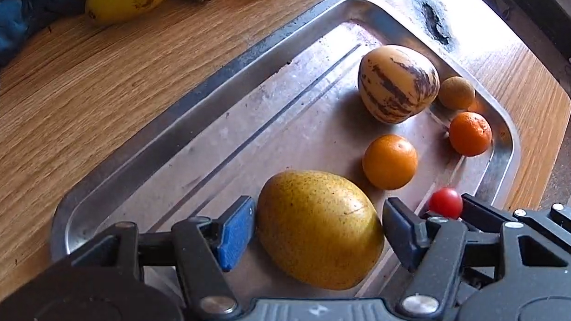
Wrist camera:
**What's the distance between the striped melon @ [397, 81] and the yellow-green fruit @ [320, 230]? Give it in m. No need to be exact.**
0.11

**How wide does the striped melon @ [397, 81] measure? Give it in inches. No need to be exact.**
2

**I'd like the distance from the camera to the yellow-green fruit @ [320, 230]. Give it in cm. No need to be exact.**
13

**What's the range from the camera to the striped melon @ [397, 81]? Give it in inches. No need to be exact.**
8

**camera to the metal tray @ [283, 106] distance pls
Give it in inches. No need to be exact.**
9

